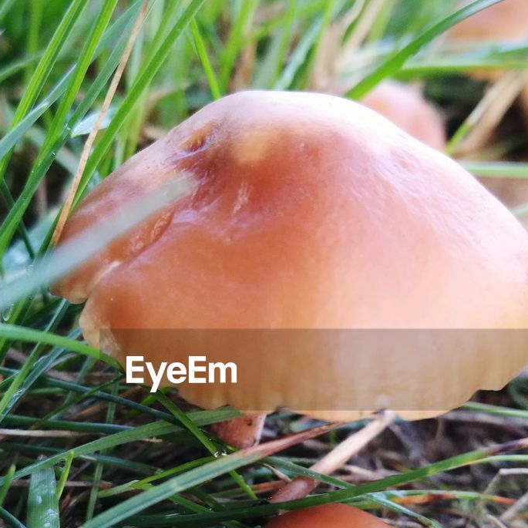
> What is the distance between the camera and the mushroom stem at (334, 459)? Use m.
0.082 m, roughly.
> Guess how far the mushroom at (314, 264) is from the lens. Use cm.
Roughly 6.1 cm from the viewpoint.
